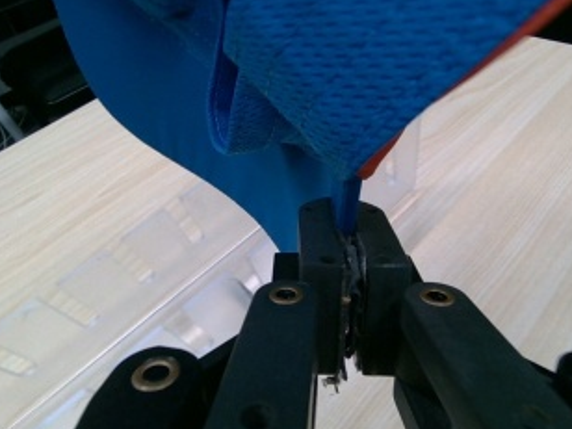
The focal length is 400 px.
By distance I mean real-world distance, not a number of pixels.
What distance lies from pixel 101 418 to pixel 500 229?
26.7cm

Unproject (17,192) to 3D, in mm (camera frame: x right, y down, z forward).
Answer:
(-249, -21, 381)

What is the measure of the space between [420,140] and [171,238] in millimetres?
218

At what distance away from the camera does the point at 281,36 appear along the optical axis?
69mm

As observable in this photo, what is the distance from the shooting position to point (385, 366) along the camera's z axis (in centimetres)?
8.3

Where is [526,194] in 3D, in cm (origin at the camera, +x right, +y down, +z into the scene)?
(17.0, -1.4, 27.5)

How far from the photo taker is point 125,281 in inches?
9.36

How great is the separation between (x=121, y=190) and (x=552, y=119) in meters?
0.370

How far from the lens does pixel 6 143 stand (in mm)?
1597

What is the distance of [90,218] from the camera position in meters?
0.340

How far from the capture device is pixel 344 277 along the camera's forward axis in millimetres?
82

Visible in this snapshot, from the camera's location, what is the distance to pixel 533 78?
363 mm

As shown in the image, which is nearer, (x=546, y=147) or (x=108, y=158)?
(x=546, y=147)

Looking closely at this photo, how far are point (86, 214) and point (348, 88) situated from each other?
12.97 inches

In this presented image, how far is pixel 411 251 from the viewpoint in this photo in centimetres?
26.1

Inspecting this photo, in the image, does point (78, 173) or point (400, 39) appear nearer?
point (400, 39)

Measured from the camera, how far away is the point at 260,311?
68 millimetres

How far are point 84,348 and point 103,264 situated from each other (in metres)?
0.058

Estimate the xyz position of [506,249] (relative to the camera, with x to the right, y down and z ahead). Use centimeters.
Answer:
(14.0, 2.2, 24.9)

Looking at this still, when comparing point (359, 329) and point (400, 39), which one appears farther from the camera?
point (359, 329)

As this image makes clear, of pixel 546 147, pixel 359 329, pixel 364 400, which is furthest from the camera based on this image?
pixel 546 147

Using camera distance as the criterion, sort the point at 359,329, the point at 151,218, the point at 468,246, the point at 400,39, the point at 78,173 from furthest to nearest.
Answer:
the point at 78,173
the point at 468,246
the point at 151,218
the point at 359,329
the point at 400,39

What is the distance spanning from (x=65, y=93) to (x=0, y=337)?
0.989 meters
